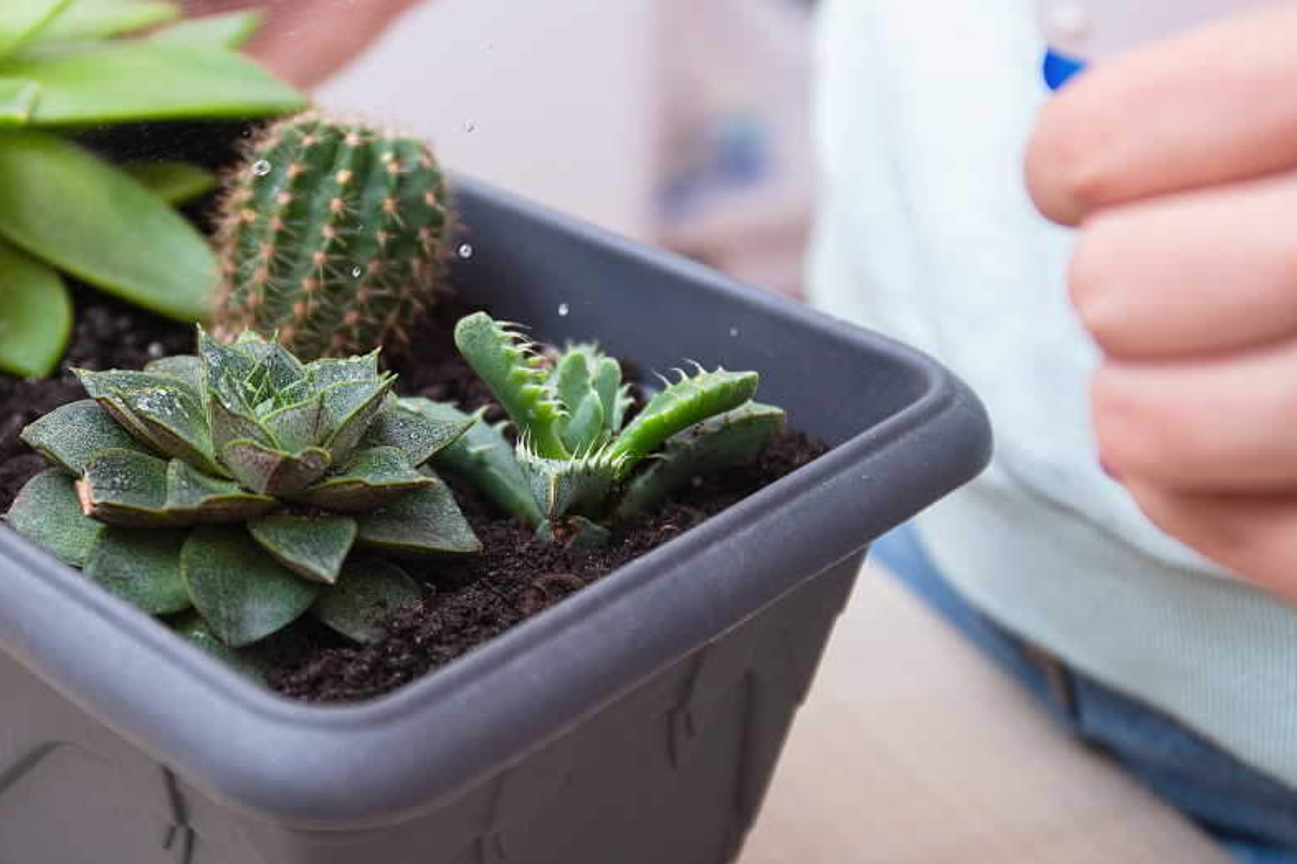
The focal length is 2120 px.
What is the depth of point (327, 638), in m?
0.34
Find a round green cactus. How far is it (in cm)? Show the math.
Position in the image: (331, 237)
Edges: (263, 334), (400, 136)
Apparent span = sqrt((400 - 263)^2 + (334 - 136)^2) = 241 px
Real span ≈ 4.5 cm
Depth = focal length * real span / apparent span = 2120 * 4.5 / 241 = 39.6 cm
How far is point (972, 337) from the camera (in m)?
0.45
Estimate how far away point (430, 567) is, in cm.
34.4
